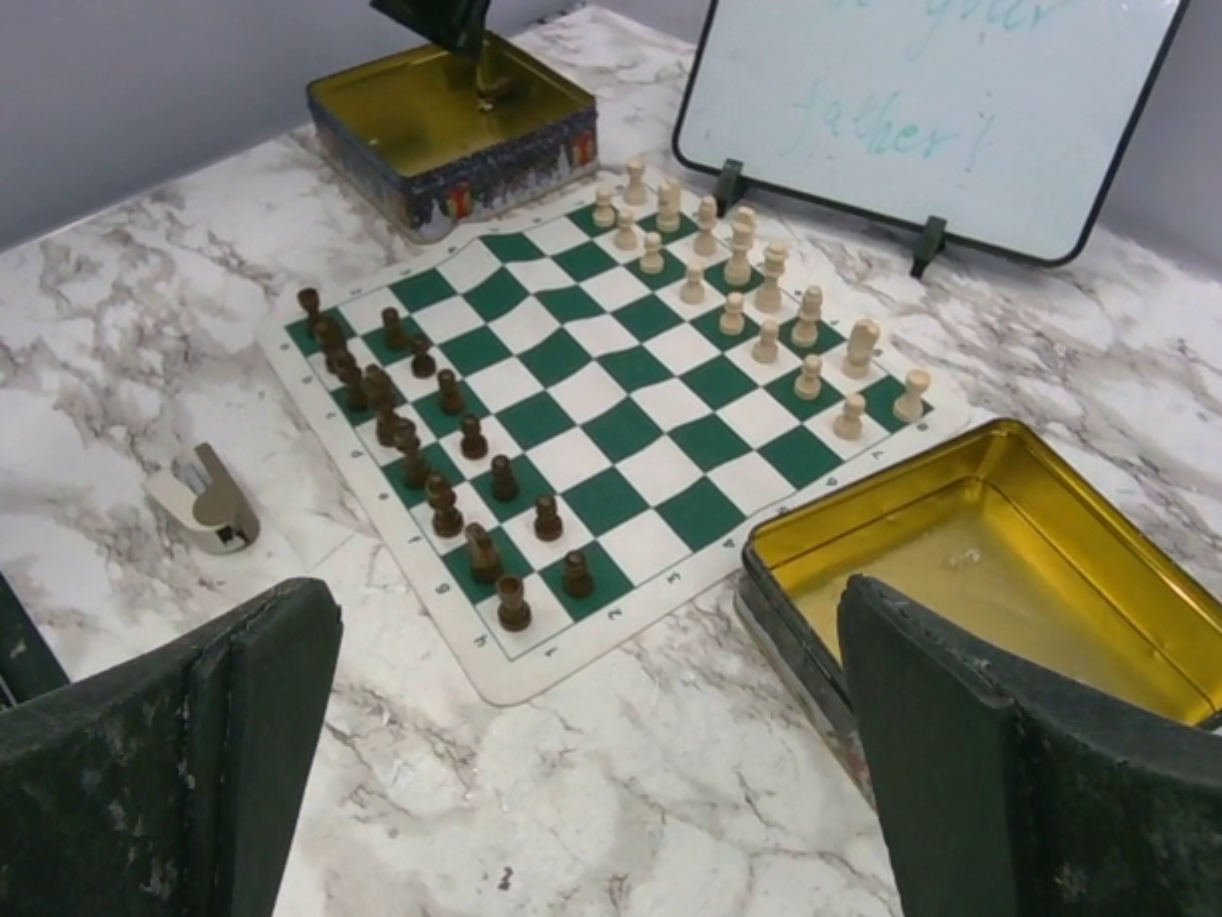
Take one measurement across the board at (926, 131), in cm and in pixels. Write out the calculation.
Real size ≈ 30.2 cm
Opposite edges: (677, 131), (1130, 131)
Apparent size = 1130 - 677 = 453 px
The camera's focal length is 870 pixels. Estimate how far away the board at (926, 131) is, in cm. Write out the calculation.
Depth = focal length × real size / apparent size = 870 × 30.2 / 453 = 58.0 cm
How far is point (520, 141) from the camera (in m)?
0.627
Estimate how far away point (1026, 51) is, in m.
0.557
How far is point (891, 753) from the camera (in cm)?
12.2
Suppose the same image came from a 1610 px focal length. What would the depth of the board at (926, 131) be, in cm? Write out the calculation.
Depth = focal length × real size / apparent size = 1610 × 30.2 / 453 = 107.3 cm
